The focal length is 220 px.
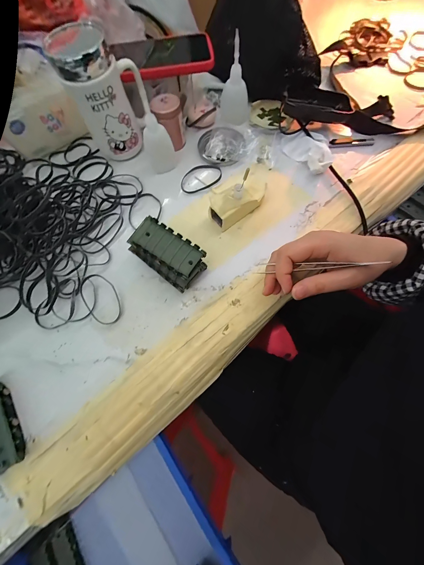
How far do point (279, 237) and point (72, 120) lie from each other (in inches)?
15.27

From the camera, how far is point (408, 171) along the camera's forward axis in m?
0.332

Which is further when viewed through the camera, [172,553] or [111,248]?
[172,553]

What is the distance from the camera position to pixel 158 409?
0.244 metres

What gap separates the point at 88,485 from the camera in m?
0.236

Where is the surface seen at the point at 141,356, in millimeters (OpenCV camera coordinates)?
(-87, 92, 269)

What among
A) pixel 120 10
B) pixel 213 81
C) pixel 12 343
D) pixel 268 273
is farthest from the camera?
pixel 213 81

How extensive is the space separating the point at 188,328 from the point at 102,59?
35.4cm

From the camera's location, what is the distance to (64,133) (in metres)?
0.371

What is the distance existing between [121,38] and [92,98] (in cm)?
16.2

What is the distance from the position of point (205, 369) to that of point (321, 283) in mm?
160

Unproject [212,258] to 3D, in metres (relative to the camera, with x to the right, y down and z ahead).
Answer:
(0.001, -0.034, 0.310)

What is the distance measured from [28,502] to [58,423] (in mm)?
72

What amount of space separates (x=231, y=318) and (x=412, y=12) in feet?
2.732

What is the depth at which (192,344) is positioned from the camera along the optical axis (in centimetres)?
26.6

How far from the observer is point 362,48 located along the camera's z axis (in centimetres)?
44.3

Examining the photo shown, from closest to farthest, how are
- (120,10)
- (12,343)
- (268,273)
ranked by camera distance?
(268,273), (12,343), (120,10)

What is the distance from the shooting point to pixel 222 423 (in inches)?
18.82

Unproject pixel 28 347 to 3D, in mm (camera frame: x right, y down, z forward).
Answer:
(-234, 82, 278)

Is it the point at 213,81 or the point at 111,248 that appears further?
the point at 213,81

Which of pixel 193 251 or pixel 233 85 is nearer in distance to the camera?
pixel 193 251

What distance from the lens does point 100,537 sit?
0.435 meters

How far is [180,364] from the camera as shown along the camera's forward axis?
0.842 ft
